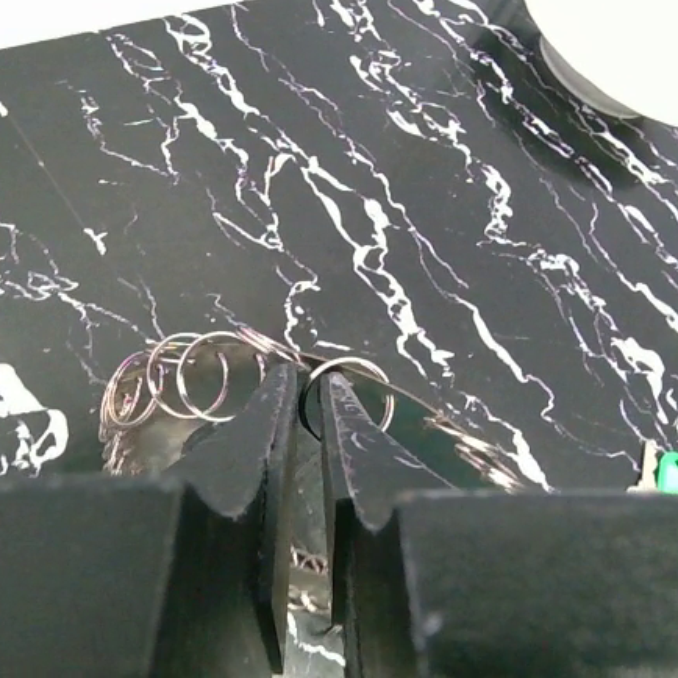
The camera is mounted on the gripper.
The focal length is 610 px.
Q1. To grab the green key tag, do I steer left or right? Return JSON.
A1. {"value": "right"}

Q2. tcp to the green key tag along the approach axis, how far
Measure in centimeters. Return JSON.
A2. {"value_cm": 7.2}

